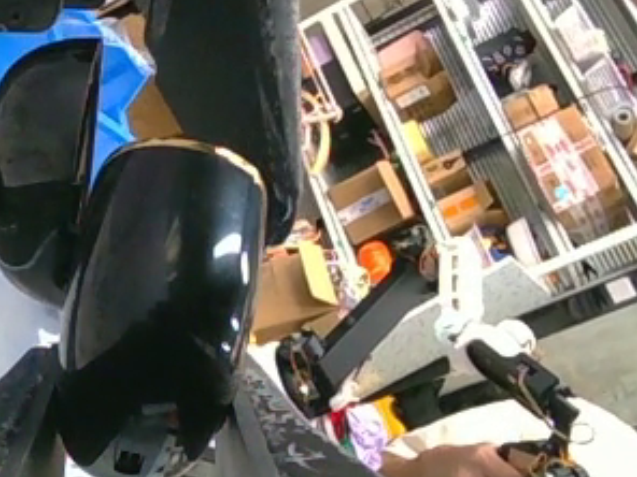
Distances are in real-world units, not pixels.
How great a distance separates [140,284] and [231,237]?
0.040ft

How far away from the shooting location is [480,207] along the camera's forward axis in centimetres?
393.6

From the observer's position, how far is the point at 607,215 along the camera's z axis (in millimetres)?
3720

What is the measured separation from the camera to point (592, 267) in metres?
3.847

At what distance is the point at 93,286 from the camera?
10.7cm

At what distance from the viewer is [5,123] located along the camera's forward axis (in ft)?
0.375

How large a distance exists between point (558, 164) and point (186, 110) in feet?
12.084

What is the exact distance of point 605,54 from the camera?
3.884 meters

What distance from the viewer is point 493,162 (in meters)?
3.982

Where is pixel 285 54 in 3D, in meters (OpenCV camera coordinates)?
(-0.006, -0.029, 0.149)

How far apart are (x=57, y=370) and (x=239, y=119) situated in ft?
0.177

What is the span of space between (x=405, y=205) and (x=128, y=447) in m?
3.873

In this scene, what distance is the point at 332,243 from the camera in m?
3.947

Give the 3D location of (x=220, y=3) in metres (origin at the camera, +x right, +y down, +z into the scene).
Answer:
(-0.017, -0.041, 0.159)

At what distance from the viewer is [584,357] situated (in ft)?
13.493

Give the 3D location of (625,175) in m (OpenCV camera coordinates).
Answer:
(1.103, -0.233, 3.664)
